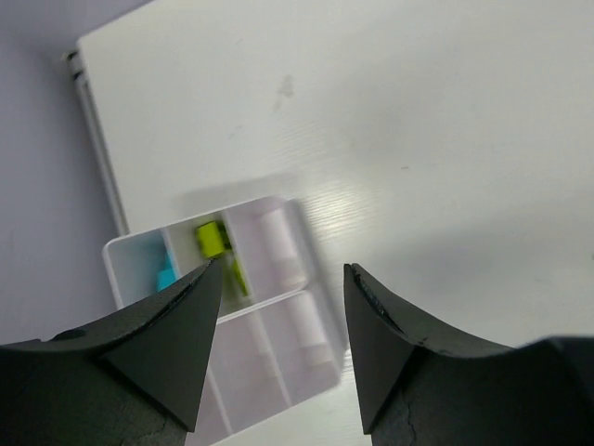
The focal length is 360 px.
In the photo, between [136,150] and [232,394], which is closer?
[232,394]

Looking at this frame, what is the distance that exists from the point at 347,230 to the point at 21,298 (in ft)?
1.10

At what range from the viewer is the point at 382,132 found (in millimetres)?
394

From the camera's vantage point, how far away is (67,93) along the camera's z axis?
0.50 metres

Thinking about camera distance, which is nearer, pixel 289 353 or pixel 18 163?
pixel 289 353

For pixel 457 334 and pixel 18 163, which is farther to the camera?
pixel 18 163

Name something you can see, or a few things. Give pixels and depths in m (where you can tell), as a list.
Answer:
- yellow-green lego [212, 238]: 0.363 m
- blue lego [167, 276]

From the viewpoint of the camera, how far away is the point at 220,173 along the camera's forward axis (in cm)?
43.5

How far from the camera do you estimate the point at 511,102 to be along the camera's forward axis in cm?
36.7

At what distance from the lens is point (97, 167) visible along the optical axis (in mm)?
502

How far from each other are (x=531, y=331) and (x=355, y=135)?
27.0 centimetres

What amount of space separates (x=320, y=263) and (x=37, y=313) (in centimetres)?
29.5

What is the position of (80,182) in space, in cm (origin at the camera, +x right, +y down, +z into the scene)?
(-28.1, -5.6, 47.0)

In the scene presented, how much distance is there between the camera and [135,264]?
0.34 m

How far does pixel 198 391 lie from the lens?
4.65 inches

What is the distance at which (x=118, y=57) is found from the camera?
46.9 cm

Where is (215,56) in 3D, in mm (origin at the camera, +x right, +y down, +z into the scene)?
(-97, -205, 439)

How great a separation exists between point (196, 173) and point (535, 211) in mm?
374
